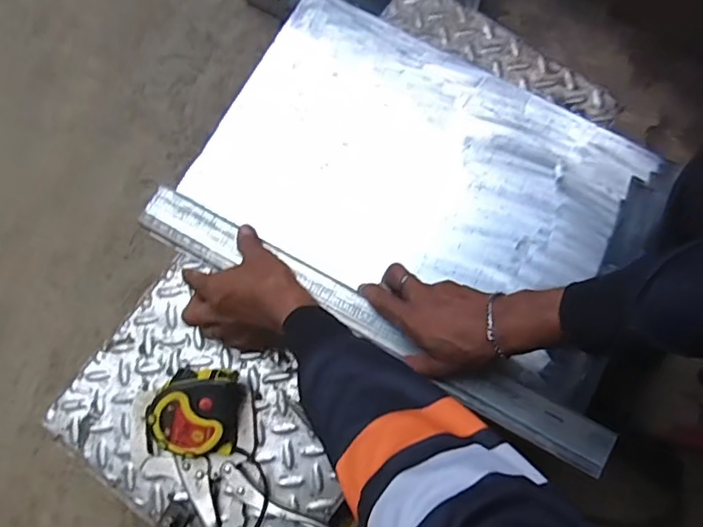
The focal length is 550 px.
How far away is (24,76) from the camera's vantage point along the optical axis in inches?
39.26

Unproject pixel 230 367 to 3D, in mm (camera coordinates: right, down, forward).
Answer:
(-127, 111, 565)

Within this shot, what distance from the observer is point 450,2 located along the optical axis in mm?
686

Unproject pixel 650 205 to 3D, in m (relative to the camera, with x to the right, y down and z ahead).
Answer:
(0.326, -0.060, 0.602)

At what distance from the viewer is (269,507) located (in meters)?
0.514

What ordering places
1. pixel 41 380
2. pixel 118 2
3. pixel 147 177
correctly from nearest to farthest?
pixel 41 380
pixel 147 177
pixel 118 2

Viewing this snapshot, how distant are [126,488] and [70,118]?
70.8cm

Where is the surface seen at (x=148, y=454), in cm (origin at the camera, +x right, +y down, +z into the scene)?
(-20.4, 19.3, 53.2)

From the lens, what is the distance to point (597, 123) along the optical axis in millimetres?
647

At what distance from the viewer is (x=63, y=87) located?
997mm

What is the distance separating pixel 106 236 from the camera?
0.946 metres

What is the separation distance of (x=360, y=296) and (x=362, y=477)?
26.8 centimetres

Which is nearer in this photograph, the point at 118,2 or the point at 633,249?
the point at 633,249

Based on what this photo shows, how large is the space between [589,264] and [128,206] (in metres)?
0.747

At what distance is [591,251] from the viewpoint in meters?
0.598

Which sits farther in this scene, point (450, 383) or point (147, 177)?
point (147, 177)

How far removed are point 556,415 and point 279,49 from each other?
1.650 ft

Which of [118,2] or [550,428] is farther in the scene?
[118,2]

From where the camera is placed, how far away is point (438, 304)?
49.4cm

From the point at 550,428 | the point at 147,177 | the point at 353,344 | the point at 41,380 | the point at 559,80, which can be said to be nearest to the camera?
the point at 353,344

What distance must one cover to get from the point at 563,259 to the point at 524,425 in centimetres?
18.9

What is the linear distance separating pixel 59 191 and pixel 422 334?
76.3cm

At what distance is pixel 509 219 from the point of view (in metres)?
0.608
